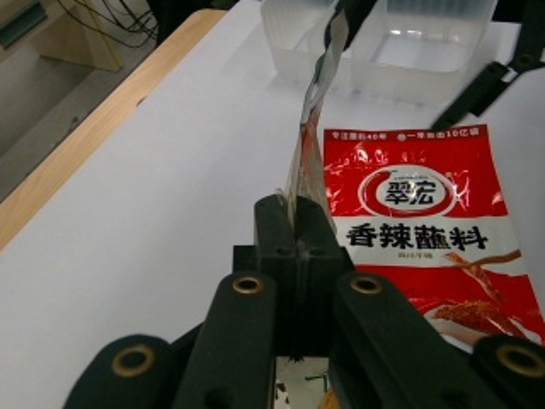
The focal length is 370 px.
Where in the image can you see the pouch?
(310, 144)

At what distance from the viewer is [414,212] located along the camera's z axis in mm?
338

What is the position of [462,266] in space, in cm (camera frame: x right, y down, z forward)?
(14.5, 4.8, 29.3)

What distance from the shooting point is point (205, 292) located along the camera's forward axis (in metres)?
0.324

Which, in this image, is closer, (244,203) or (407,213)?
(407,213)

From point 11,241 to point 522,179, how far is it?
517mm

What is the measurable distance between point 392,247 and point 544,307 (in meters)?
0.112

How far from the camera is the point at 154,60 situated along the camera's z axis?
0.583m

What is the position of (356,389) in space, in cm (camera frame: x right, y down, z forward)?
(1.5, 3.4, 6.9)

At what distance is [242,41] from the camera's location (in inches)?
21.39

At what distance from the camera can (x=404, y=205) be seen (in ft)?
1.129

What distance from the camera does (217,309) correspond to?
0.066 meters

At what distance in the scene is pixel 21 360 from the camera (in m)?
0.308

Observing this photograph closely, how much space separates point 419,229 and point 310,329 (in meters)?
0.271

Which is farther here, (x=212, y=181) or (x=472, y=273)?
(x=212, y=181)

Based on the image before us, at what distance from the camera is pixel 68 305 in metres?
0.333

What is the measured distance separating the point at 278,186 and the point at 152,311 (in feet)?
0.557
